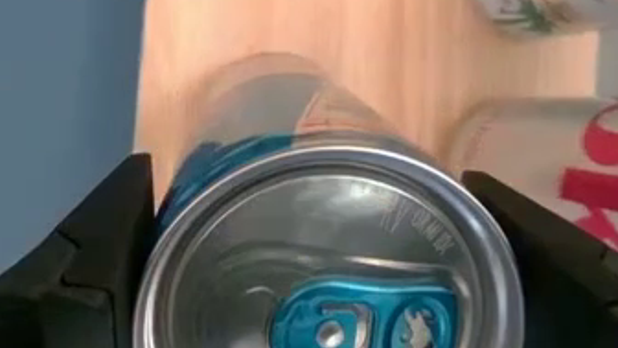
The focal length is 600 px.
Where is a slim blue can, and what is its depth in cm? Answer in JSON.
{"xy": [317, 302], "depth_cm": 7.5}
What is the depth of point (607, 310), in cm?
7.0
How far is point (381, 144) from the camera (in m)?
0.077
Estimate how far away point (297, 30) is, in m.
0.224
